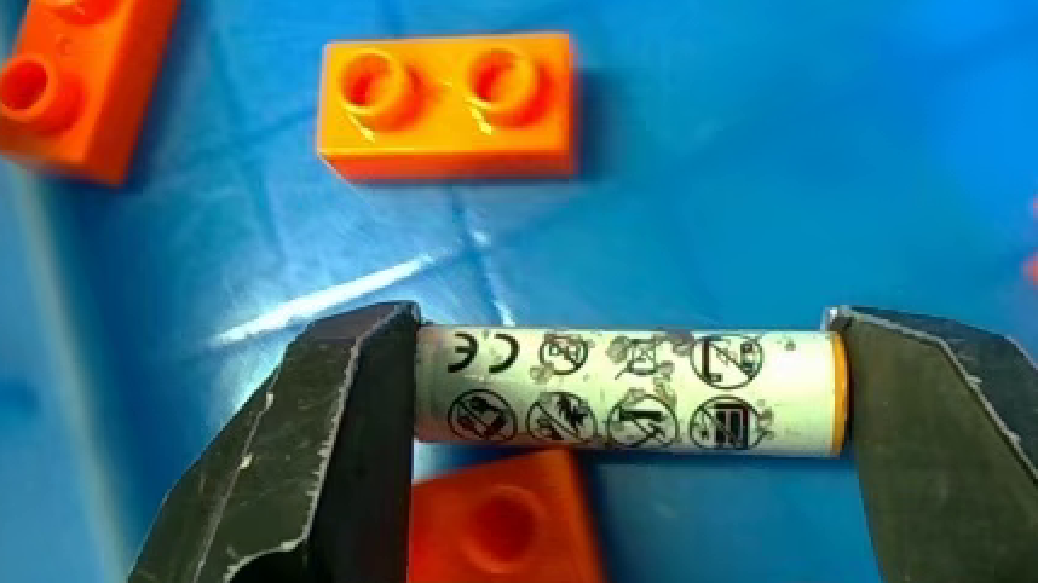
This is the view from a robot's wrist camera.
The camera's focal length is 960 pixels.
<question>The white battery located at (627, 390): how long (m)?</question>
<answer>Maybe 0.049 metres.</answer>
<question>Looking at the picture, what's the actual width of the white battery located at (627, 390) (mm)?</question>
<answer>It measures about 14 millimetres.</answer>
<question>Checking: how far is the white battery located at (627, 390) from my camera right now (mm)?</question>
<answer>I'd estimate 110 millimetres.</answer>
